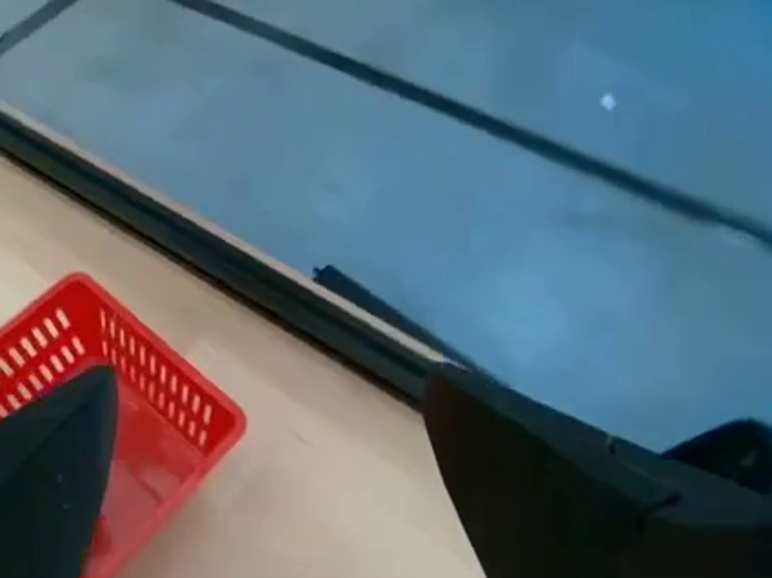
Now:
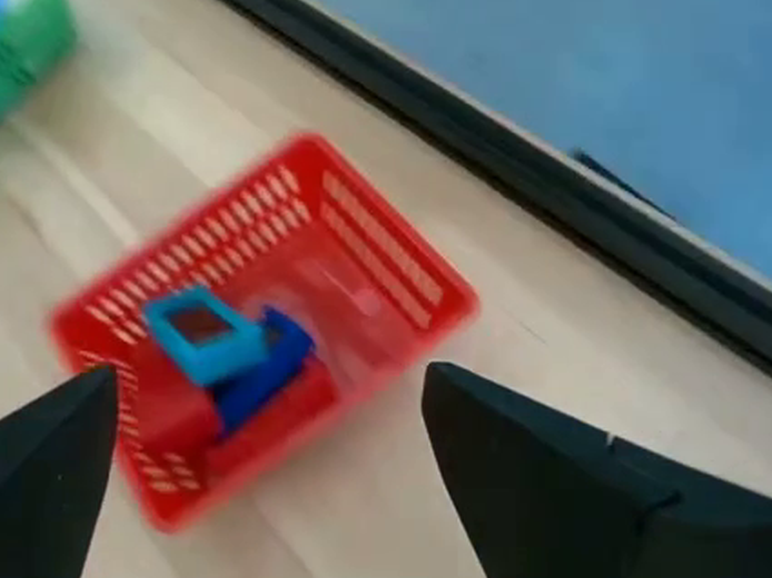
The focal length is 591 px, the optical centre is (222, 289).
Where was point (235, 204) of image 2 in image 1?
[11, 349]
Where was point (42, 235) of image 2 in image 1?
out of view
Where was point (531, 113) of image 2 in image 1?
[288, 227]
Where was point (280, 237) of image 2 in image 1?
[58, 375]
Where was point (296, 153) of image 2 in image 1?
[69, 295]
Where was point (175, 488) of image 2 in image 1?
out of view
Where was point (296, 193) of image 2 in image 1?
[73, 332]
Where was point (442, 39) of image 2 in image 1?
[207, 165]
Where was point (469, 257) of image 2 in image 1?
[238, 374]
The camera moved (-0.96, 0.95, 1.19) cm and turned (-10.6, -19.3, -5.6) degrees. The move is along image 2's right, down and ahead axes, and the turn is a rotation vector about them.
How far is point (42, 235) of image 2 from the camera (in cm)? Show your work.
In image 1: out of view, so can't triangulate
Depth by eye ≈ 36.0 cm
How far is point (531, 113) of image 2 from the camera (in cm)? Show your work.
In image 1: (288, 227)
Lens distortion: small
Without the rotation = (288, 227) rotated by (10.6, 19.3, 5.6) degrees = (526, 118)
Shift in x = 526 − 531 = -5 px, too small to triangulate
Depth by eye ≈ 121.1 cm
